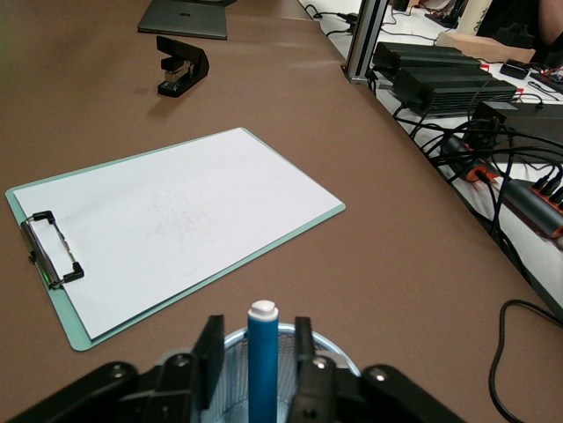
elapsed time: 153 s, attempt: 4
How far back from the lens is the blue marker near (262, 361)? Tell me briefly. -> 16.2 centimetres from the camera.
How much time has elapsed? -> 153 s
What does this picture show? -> A robot gripper is over a brown table with a clipboard holding white paper, a black stapler and a closed laptop or similar flat dark device, with black boxes and cables on a white surface to the right.
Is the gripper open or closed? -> The gripper's fingers are open, with a gap between them.
